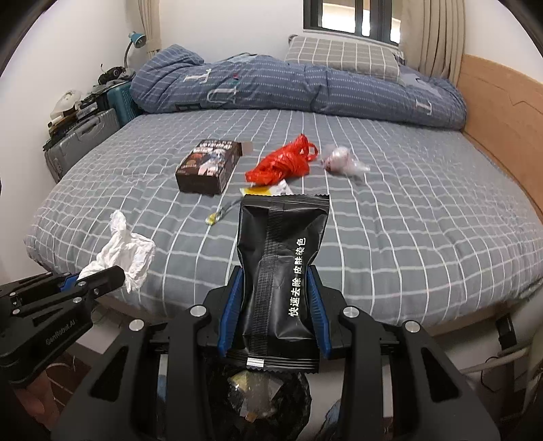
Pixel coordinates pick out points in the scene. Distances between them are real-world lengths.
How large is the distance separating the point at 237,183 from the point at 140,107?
3.460 ft

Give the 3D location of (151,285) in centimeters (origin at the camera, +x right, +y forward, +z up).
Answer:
(-17.9, 25.1, -9.2)

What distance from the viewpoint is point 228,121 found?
0.726 metres

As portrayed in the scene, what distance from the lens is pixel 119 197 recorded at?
0.365 metres

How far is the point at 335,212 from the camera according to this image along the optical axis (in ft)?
1.115

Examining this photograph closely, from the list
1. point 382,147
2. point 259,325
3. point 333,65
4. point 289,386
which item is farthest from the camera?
point 333,65

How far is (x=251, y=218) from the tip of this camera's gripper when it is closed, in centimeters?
4.2

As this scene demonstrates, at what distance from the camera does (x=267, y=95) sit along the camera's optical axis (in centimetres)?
77.4

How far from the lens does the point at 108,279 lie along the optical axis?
0.386 feet

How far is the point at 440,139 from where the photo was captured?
0.736m

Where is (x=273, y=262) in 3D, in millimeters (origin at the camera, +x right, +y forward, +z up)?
(-2, 122, -25)

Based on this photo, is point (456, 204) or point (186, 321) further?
point (456, 204)

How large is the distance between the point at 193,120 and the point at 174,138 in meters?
0.206

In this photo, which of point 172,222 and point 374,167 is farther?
point 374,167

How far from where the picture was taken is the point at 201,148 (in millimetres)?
411

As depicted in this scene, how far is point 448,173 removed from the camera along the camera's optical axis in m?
0.461

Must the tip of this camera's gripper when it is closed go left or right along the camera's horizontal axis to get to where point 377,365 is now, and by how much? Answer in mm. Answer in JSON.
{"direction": "right", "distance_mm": 30}

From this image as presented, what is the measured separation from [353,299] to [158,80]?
1244 millimetres

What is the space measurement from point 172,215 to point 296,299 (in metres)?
0.296

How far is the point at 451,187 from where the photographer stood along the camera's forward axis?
0.408 meters

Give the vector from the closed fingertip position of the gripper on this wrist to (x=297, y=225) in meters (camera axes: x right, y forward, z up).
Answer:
(0.012, 0.005, 0.033)

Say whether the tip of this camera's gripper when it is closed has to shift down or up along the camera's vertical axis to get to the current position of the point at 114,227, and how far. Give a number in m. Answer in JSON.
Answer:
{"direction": "up", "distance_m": 0.030}

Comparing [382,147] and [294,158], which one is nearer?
[294,158]

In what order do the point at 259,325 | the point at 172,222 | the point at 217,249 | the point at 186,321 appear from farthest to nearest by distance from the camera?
the point at 172,222, the point at 217,249, the point at 259,325, the point at 186,321

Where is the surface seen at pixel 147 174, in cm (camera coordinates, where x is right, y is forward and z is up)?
(-32.0, 43.9, 11.4)

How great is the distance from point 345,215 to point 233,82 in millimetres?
796

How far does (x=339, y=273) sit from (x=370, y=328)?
0.195 metres
